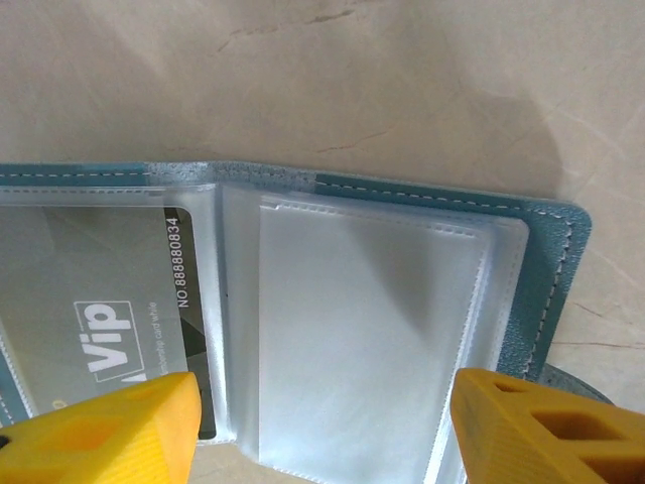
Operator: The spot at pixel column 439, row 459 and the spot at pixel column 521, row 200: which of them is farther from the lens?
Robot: the spot at pixel column 439, row 459
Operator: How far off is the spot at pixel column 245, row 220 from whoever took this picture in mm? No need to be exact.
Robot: 98mm
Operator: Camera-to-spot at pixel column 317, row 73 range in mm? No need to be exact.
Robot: 87mm
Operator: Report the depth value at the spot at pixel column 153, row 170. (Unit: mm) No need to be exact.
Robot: 95mm
